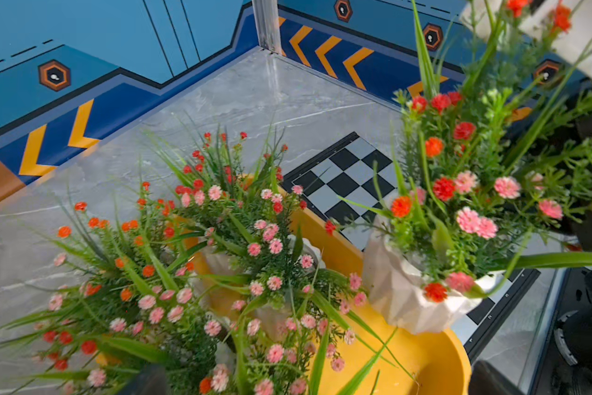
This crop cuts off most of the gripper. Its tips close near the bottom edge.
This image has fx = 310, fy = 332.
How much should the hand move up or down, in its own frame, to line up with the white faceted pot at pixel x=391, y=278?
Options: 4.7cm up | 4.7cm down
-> 4.7cm down
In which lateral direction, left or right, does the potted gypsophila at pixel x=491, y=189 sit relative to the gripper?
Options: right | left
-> right
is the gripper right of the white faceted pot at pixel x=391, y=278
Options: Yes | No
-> No
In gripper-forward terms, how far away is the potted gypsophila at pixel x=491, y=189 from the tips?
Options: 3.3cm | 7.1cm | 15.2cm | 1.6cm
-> 7.1cm
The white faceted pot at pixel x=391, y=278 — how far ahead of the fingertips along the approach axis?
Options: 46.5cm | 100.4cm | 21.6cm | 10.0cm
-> 10.0cm
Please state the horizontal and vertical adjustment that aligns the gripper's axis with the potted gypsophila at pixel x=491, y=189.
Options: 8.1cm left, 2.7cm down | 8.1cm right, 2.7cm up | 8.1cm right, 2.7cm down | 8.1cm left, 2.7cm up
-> 8.1cm right, 2.7cm up
